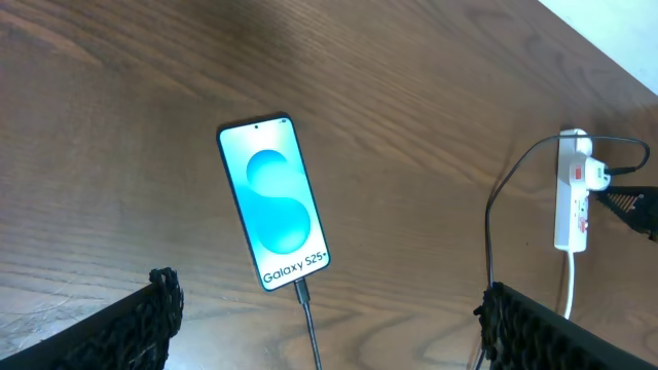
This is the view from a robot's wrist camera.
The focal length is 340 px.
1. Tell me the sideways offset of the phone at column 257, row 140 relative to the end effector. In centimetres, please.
6.9 left
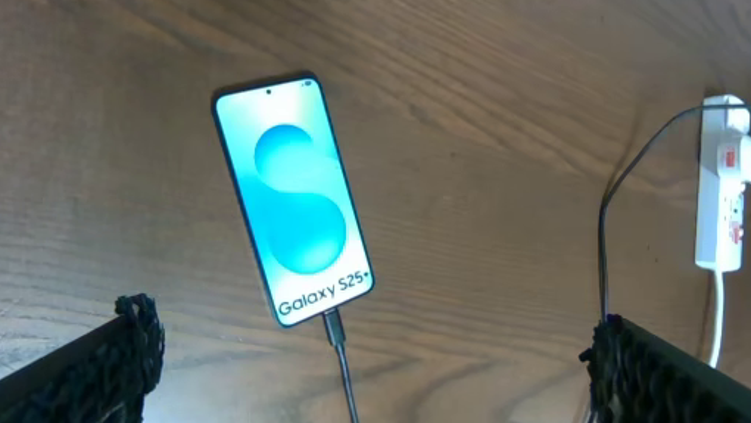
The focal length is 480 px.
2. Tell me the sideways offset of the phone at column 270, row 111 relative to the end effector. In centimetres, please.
6.9 left
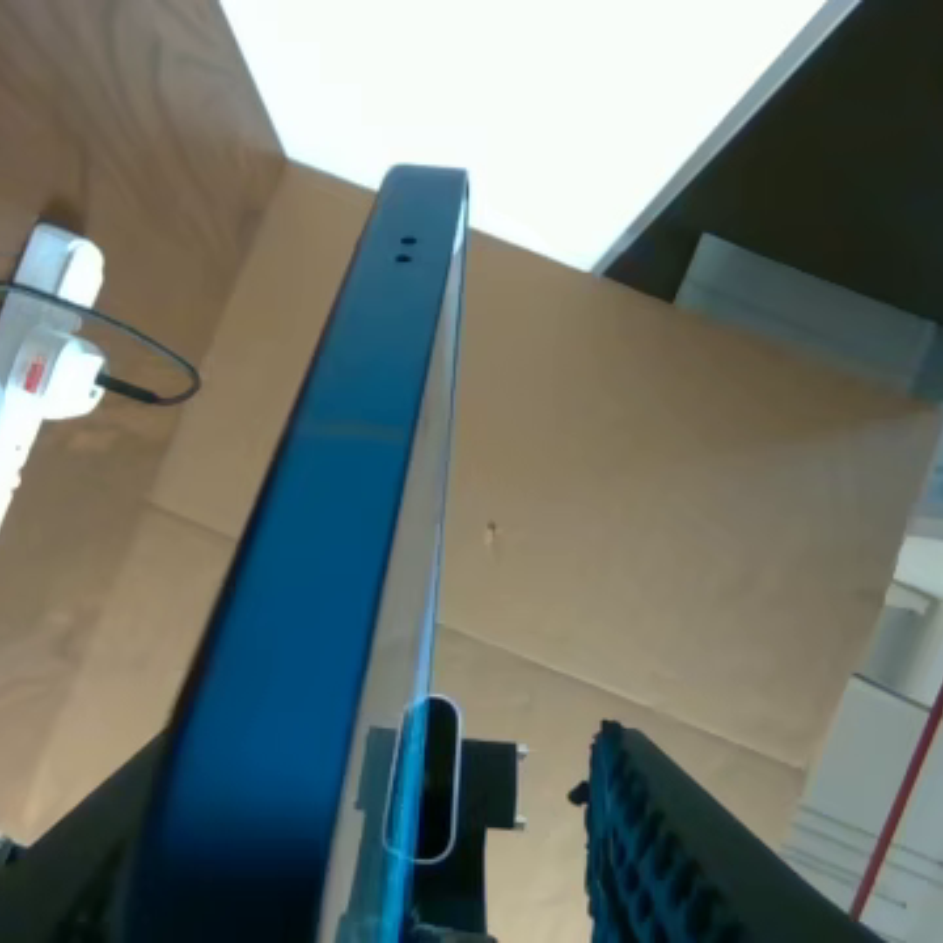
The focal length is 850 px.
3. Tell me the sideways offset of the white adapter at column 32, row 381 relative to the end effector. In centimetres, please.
21.4 left
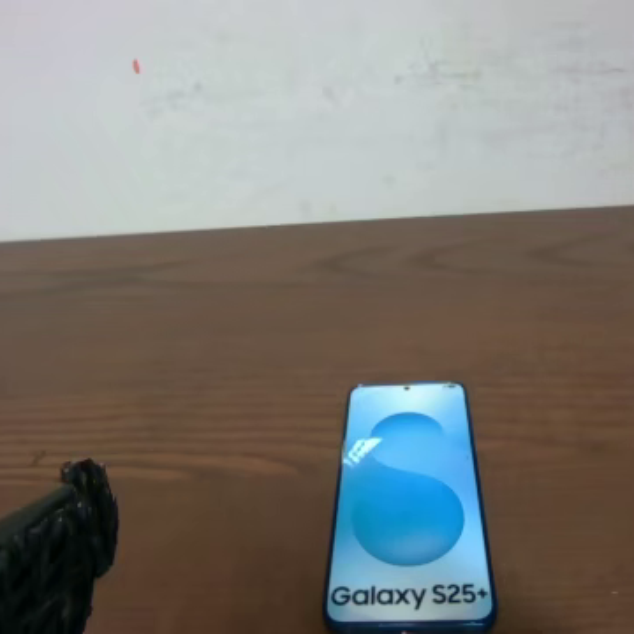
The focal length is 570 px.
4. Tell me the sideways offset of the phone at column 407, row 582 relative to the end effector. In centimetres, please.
1.1 right
